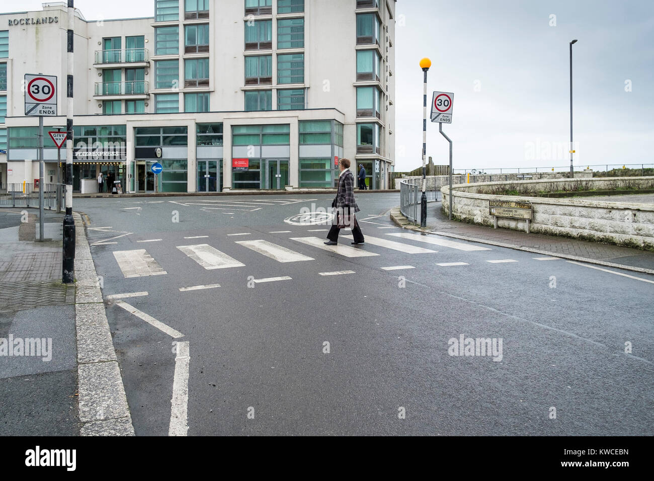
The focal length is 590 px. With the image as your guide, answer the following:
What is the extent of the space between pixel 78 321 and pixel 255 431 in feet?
11.3

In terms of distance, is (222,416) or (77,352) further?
(77,352)

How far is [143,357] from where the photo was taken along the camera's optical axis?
206 inches

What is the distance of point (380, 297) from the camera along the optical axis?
7.63 m

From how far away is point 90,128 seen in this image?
52.2 metres

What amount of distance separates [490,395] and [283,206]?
2040cm

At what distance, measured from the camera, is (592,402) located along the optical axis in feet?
13.6

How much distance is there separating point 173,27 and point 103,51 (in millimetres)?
8323

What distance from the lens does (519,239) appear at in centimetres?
1350

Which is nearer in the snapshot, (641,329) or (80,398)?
(80,398)

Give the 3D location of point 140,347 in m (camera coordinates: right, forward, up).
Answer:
(-1.75, 5.54, -1.00)

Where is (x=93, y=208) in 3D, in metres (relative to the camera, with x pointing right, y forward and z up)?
(-10.00, 25.33, 1.39)

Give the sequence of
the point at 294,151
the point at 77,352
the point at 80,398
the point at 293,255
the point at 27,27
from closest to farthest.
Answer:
the point at 80,398
the point at 77,352
the point at 293,255
the point at 294,151
the point at 27,27

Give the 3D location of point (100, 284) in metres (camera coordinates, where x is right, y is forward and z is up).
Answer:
(-3.29, 8.60, -0.64)

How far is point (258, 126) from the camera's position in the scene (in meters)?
48.8

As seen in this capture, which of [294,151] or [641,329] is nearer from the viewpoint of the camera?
[641,329]

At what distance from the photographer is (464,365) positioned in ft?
16.3

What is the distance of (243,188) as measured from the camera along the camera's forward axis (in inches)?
1913

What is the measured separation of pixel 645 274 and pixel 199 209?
16972mm

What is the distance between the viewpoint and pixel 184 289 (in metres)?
8.22

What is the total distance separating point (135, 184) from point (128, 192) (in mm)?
1101

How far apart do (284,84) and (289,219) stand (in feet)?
118
